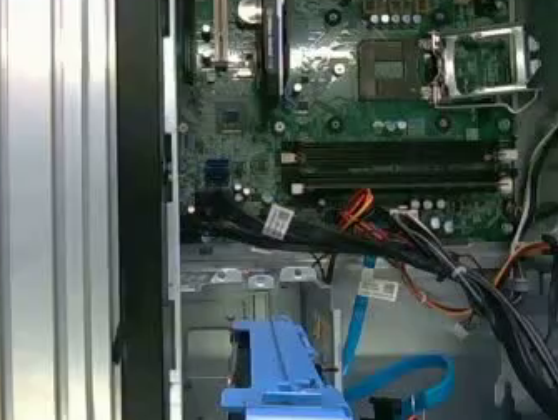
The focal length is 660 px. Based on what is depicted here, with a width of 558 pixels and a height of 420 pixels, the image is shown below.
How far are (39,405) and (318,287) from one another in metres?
0.254

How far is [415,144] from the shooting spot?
462 mm

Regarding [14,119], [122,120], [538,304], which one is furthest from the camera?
[14,119]

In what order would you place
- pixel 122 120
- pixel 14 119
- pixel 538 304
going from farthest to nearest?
pixel 14 119 > pixel 538 304 > pixel 122 120

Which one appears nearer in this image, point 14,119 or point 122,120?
point 122,120

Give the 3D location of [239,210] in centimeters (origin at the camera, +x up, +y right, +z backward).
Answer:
(-0.1, -2.5, -39.9)

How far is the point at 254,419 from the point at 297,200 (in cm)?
33.9

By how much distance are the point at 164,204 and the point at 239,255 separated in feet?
0.557

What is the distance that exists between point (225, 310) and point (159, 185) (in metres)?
0.189

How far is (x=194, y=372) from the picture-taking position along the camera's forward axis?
1.518ft

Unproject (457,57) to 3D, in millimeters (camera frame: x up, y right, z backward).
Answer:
(107, 124, -473)

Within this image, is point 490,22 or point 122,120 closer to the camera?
point 122,120

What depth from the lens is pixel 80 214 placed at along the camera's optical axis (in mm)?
464

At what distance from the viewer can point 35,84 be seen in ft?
1.526

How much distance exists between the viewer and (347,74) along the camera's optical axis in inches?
18.40

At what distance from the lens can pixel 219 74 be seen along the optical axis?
18.07 inches

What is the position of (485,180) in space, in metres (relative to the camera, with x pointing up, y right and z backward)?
(0.020, 0.140, -0.461)

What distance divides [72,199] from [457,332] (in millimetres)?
291

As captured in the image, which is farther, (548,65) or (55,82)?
(55,82)

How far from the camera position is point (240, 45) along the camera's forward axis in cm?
46.0

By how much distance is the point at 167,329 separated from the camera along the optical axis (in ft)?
0.977

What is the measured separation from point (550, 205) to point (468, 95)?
0.102 metres

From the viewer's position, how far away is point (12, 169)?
461 mm
